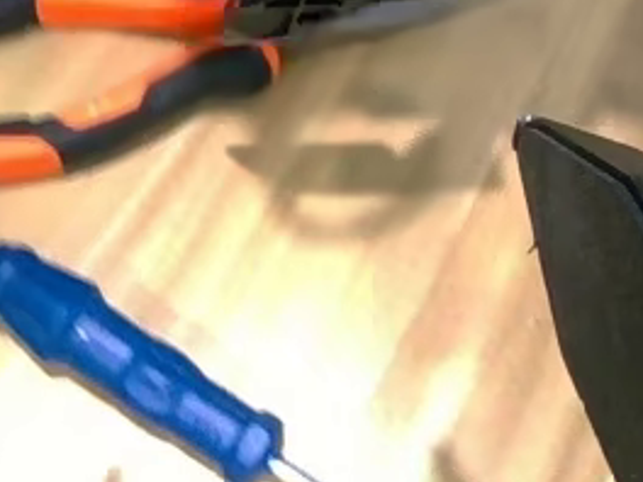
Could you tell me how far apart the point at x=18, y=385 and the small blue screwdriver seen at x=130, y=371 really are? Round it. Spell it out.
four centimetres
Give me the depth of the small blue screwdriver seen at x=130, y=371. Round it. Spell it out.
twenty-five centimetres
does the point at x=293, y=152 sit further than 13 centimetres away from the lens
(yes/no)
yes
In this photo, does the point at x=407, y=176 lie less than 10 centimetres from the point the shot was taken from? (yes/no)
no
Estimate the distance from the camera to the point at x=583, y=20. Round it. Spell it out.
thirty-four centimetres
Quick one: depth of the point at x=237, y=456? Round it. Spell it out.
twenty-five centimetres
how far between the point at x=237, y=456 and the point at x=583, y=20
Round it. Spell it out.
twenty centimetres
